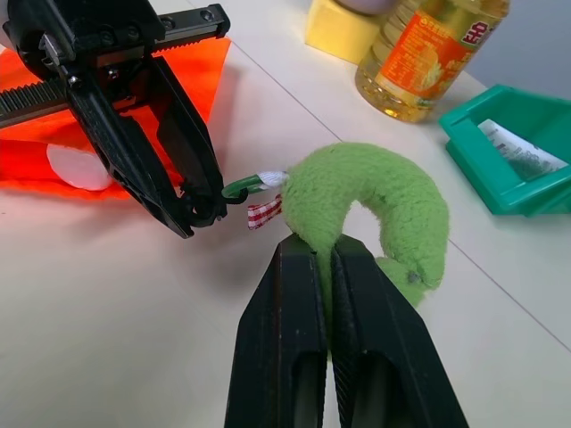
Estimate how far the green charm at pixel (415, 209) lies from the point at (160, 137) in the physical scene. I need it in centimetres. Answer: 11.9 cm
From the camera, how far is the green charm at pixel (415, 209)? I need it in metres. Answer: 0.092 m
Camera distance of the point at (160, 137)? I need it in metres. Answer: 0.161 m
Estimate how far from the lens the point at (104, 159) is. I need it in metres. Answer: 0.132 m
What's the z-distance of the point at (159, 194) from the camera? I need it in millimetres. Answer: 126 mm
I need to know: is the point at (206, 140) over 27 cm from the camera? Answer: No
